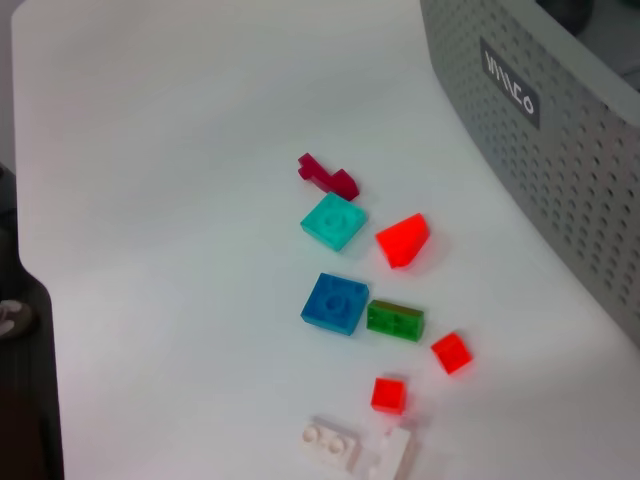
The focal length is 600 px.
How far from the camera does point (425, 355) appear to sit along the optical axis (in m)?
0.339

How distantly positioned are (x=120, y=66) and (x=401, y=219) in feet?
1.126

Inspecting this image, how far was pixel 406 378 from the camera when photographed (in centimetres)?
33.5

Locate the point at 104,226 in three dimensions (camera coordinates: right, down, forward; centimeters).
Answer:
(-17.0, -1.3, 46.6)

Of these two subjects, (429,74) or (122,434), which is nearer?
(122,434)

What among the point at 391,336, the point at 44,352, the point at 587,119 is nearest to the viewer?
the point at 587,119

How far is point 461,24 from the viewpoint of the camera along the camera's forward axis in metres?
0.329

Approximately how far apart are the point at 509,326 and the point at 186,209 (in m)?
0.247

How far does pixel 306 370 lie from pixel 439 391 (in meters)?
0.077

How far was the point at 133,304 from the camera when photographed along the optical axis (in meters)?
0.416

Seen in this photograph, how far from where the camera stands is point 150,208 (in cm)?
46.4

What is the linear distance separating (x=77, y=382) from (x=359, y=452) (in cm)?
19.3

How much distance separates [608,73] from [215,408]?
267 millimetres

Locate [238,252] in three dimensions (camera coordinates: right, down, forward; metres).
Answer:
(-0.061, 0.006, 0.416)

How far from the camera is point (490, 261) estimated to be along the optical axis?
36.1 cm

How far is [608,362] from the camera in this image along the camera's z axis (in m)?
0.311

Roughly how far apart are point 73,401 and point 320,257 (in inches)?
7.10

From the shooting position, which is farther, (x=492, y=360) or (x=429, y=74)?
(x=429, y=74)

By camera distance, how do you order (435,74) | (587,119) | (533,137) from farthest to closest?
(435,74) → (533,137) → (587,119)

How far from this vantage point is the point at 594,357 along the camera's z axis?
314 millimetres

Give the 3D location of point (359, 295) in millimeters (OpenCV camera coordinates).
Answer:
(20, 31, 361)

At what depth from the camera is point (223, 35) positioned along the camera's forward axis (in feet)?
1.849

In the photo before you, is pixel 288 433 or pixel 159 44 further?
pixel 159 44
